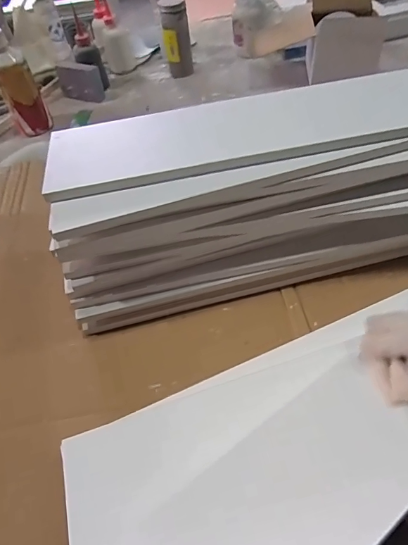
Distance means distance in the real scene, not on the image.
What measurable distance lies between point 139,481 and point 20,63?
75.5 centimetres

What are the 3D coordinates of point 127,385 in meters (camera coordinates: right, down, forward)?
(-0.085, 0.125, 0.455)

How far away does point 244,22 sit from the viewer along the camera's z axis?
0.923 m

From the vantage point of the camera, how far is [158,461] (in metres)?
0.396

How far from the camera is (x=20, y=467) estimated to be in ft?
1.281

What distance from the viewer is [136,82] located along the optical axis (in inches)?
38.18

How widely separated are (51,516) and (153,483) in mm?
95

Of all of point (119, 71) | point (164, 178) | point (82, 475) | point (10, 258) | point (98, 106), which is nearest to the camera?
point (82, 475)

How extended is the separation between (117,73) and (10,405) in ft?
2.826

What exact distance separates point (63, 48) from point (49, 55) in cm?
7.7

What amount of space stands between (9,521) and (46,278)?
0.313 metres

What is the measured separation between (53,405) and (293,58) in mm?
939

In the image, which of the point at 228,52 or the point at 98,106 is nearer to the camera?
the point at 98,106

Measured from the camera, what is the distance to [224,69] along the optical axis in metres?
0.957

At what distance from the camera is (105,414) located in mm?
433

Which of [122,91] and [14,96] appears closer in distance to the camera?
[14,96]

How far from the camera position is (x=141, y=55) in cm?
106.4

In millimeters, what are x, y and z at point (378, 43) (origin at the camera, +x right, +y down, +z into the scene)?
(346, -452, 794)

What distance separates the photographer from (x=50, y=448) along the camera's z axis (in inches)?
16.01

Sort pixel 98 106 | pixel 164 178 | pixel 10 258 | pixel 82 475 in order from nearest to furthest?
pixel 82 475 → pixel 164 178 → pixel 10 258 → pixel 98 106

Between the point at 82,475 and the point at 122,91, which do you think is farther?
the point at 122,91

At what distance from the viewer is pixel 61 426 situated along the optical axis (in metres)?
0.422

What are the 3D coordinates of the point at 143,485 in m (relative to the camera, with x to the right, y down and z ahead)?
(-0.056, 0.198, 0.382)
